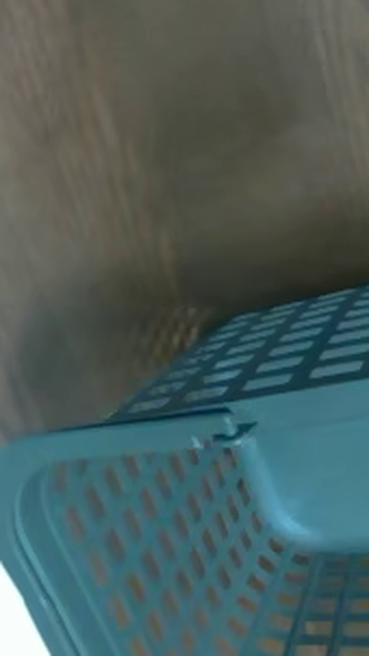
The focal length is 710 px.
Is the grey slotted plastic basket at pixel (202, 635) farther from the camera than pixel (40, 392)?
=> no
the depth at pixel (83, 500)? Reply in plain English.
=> The depth is 42.4 cm.
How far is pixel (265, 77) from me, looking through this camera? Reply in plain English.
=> Somewhere near 51.0 cm.
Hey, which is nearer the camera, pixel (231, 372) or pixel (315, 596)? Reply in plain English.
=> Pixel (231, 372), by the look of it.
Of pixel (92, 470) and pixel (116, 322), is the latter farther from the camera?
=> yes
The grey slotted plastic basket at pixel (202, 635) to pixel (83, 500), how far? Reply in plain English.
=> It's about 16.5 cm.
